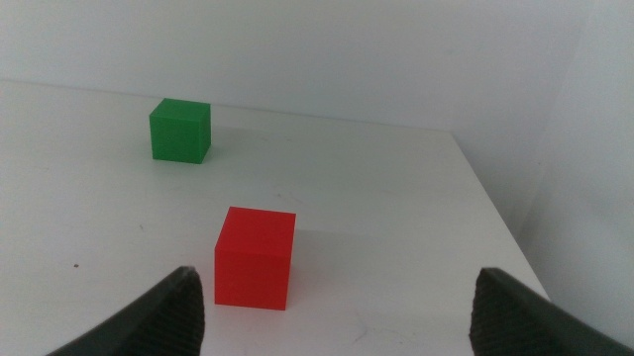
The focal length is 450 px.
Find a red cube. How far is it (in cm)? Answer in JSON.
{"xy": [256, 258], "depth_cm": 29.8}
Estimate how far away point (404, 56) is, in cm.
61.5
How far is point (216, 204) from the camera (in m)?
0.430
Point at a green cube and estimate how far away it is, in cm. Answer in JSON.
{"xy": [180, 129], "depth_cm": 47.2}
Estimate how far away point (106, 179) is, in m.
0.437
